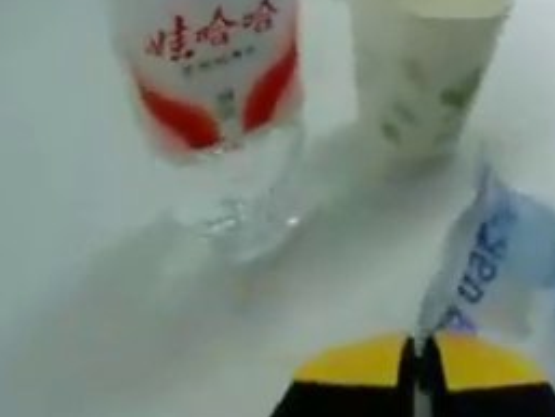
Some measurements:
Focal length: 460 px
- distance from camera to the paper cup in cm?
- Maybe 15.0 centimeters.
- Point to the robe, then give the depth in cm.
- This photo doesn't show any robe.
- Is point (180, 148) less than 20 centimeters away from where the picture was taken? Yes or no?
- yes
